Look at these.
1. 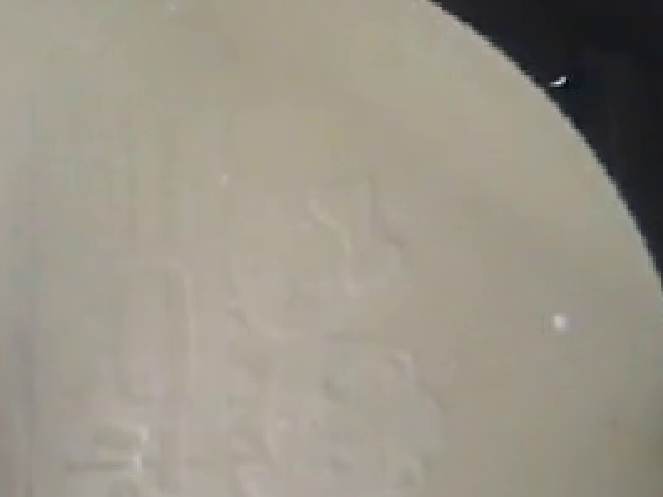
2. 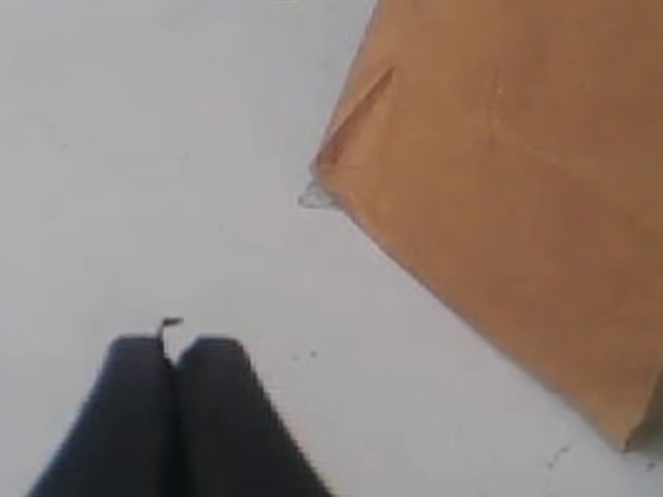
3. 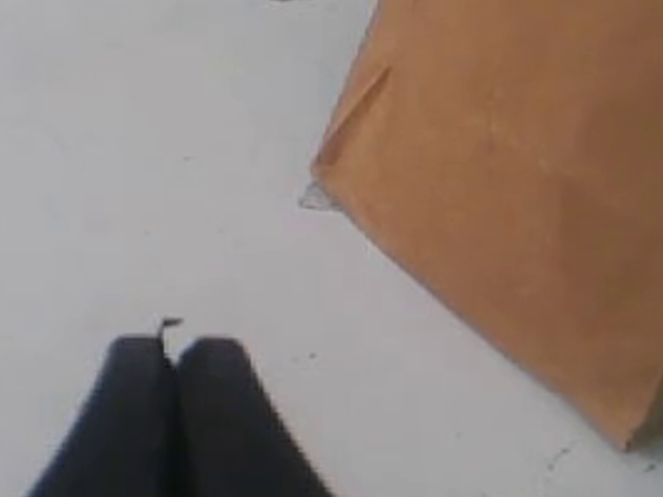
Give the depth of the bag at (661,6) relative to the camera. roughly 298 mm
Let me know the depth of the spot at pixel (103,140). roughly 429 mm
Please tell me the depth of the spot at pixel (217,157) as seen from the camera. roughly 435 mm
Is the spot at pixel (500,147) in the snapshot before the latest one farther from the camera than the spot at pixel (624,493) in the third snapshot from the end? yes
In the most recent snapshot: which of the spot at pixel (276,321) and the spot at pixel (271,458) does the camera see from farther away the spot at pixel (276,321)
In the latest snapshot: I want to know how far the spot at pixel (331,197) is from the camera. roughly 421 mm
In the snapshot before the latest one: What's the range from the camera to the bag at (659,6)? roughly 299 mm
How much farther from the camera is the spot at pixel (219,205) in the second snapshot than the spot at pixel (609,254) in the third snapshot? 79 mm
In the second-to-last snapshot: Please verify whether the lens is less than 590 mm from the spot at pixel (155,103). yes
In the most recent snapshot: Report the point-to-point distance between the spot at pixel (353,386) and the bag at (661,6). roughly 136 mm
